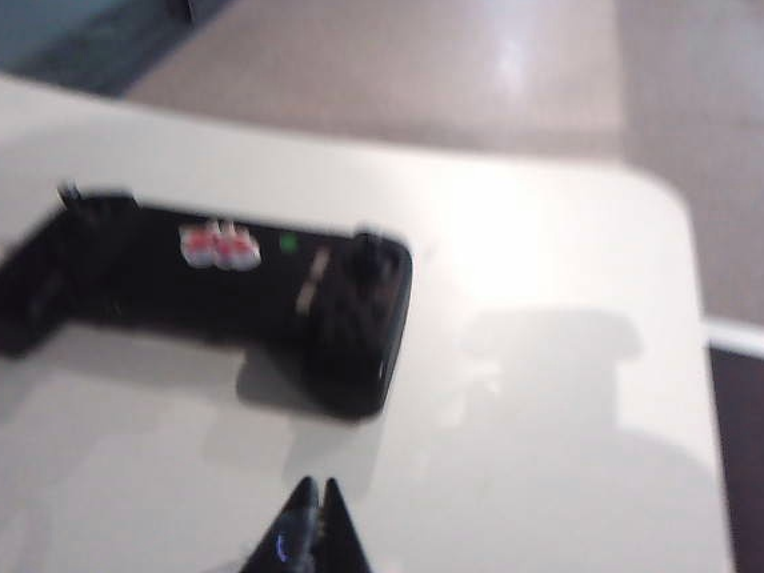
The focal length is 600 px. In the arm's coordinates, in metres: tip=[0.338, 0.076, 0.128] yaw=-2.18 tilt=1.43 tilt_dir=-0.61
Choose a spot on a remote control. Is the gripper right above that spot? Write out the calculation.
Remote control: at (207, 283)
Where the gripper would land: below the image
Error right in the image ≈ -0.084 m
Error up in the image ≈ 0.188 m
Image right, in the arm's axes = (cos(yaw), sin(yaw)) = (cos(-2.18), sin(-2.18)) = (-0.572, -0.820)
Image up, in the arm's axes = (-sin(yaw), cos(yaw)) = (0.820, -0.572)
Move = error right · image right + error up · image up = -0.084 · (-0.572, -0.820) + 0.188 · (0.820, -0.572) = (0.202, -0.039) m
Goal = tip + move = (0.338, 0.076) + (0.202, -0.039) = (0.540, 0.037) m
Length of the move = √(0.202² + (-0.039)²) = 0.206 m
Lined up (within 0.02 m)? 0.206 ≥ 0.02, so no
